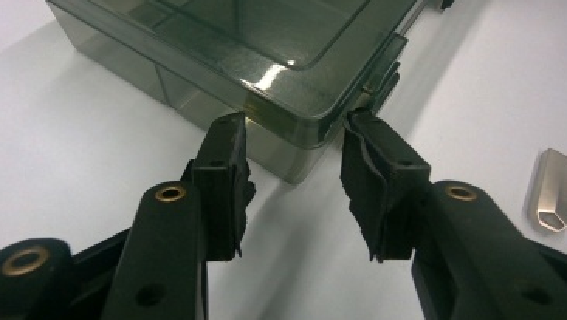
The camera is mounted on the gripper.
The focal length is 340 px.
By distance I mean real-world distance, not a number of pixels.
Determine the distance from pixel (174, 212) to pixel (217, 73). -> About 4.8 cm, straight-line.
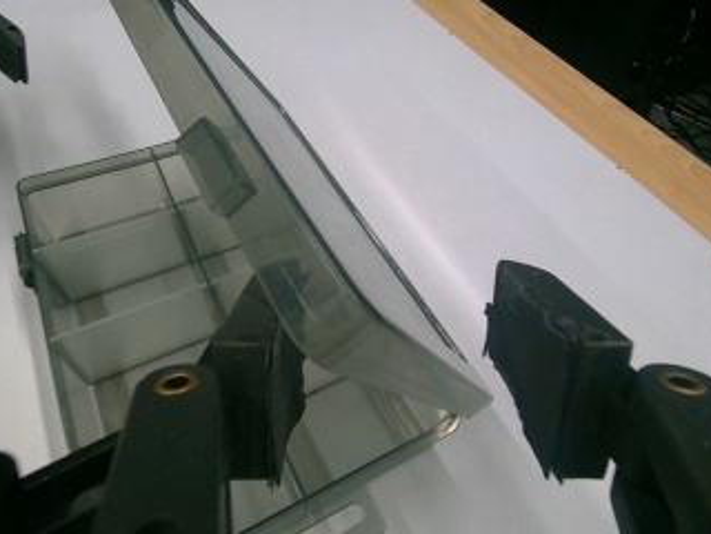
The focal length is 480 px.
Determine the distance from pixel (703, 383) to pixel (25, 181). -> About 27.2 cm, straight-line.
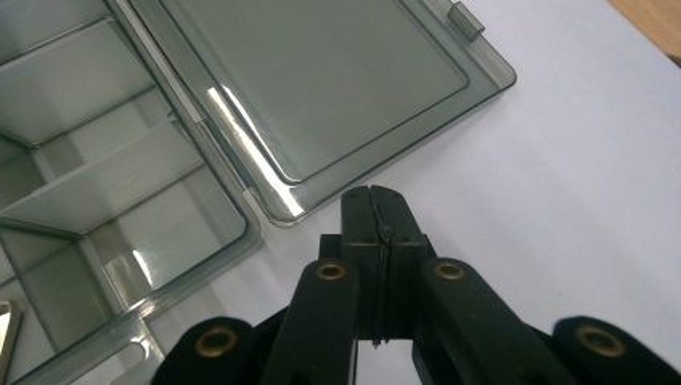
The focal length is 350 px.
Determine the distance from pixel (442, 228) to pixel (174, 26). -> About 16.4 cm, straight-line.
